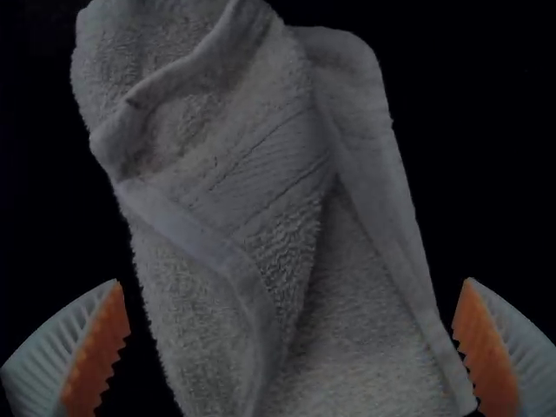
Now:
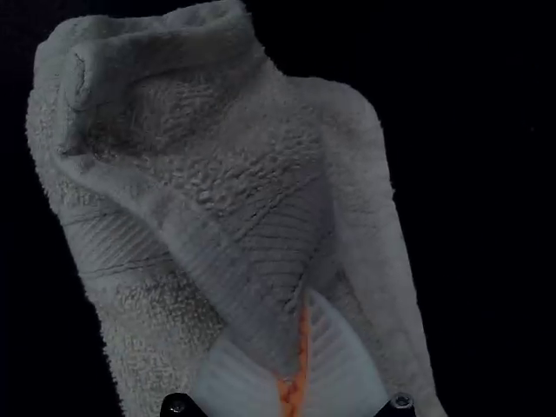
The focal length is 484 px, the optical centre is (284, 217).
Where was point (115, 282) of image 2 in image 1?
[146, 191]
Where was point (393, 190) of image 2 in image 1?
[392, 120]
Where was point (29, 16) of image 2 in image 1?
out of view
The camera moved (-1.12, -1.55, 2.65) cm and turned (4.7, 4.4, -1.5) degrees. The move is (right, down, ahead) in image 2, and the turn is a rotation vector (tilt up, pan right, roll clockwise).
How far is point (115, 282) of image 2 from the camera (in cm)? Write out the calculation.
Match in image 1: (146, 191)
Lens distortion: too large to triangulate
Depth ~ 12.4 cm
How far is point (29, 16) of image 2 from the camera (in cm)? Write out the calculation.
Match in image 1: out of view, so can't triangulate
Depth ~ 19.8 cm
